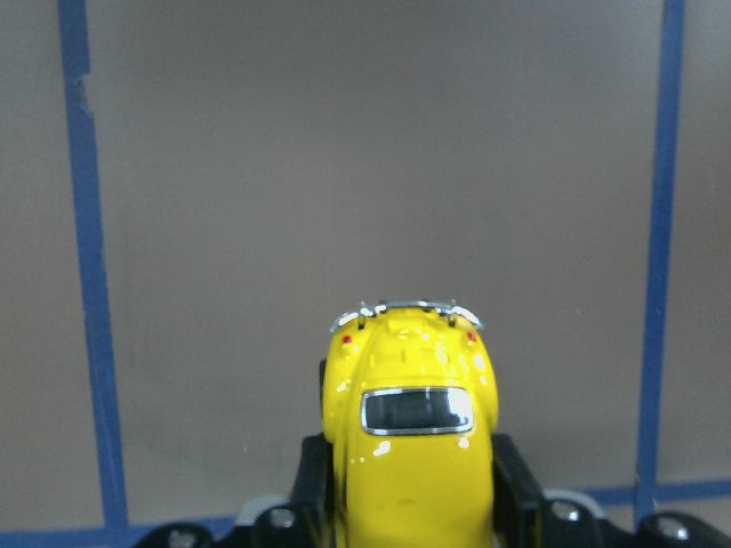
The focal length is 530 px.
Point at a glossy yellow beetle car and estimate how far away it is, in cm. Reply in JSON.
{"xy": [409, 391], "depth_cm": 12.8}
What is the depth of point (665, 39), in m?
0.221
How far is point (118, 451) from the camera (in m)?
0.222
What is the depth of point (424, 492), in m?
0.122
